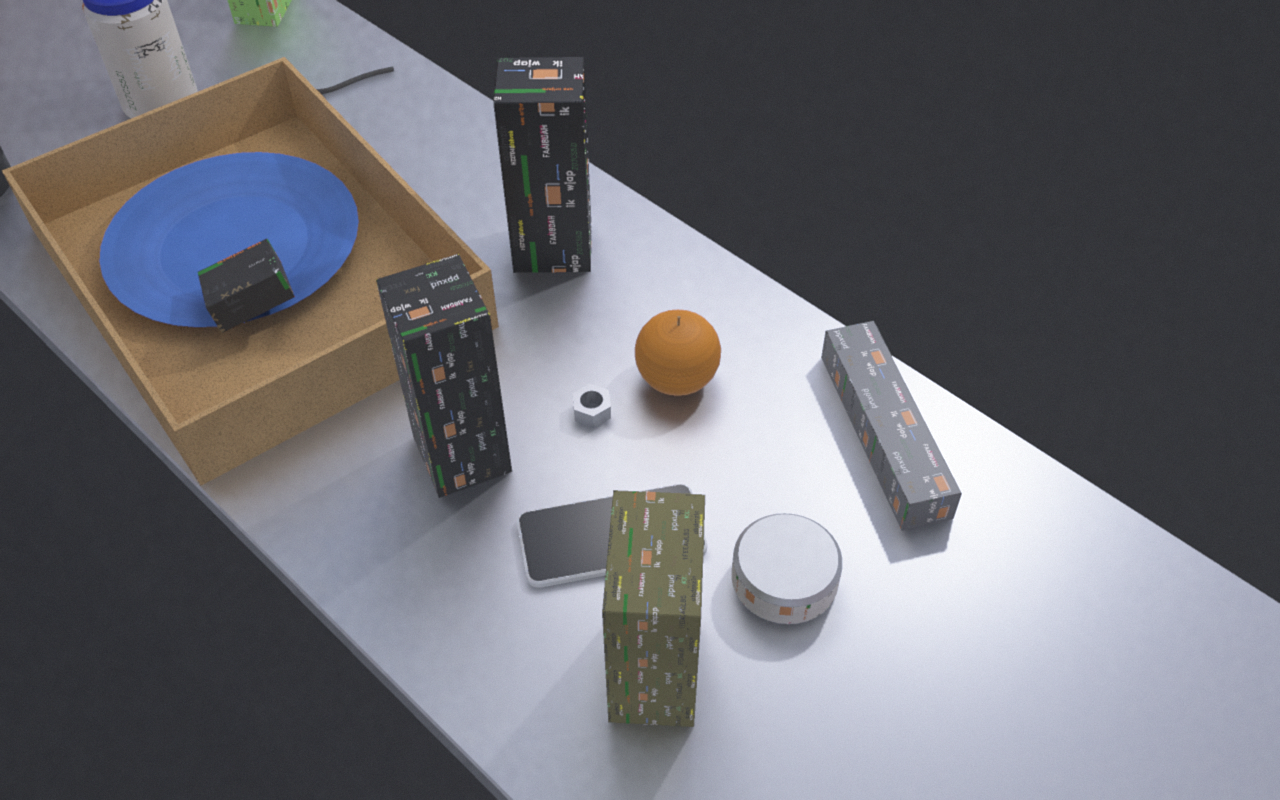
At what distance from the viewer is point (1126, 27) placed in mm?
3071

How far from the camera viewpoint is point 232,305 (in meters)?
1.107

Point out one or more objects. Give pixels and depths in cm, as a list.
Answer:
- box (544, 162): 110.5 cm

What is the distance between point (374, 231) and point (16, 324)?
5.078ft

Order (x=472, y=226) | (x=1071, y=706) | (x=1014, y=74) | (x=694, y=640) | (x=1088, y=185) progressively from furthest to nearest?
(x=1014, y=74)
(x=1088, y=185)
(x=472, y=226)
(x=1071, y=706)
(x=694, y=640)

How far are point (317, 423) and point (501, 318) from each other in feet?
0.649

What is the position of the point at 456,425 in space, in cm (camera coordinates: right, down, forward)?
(-14.5, 2.0, 98.3)

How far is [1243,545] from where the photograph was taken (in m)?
2.115

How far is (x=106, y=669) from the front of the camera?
6.493ft

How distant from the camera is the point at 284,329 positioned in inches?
45.72

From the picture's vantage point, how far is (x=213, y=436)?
3.361 feet

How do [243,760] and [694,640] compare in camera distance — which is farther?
[243,760]

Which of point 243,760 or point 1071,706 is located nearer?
point 1071,706

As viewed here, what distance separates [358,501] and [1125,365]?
5.817 ft

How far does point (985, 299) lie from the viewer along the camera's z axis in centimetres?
248.5

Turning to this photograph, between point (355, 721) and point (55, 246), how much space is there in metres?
1.019

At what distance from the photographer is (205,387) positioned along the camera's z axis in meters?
1.117

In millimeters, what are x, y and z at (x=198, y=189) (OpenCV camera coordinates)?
(-451, -215, 1271)
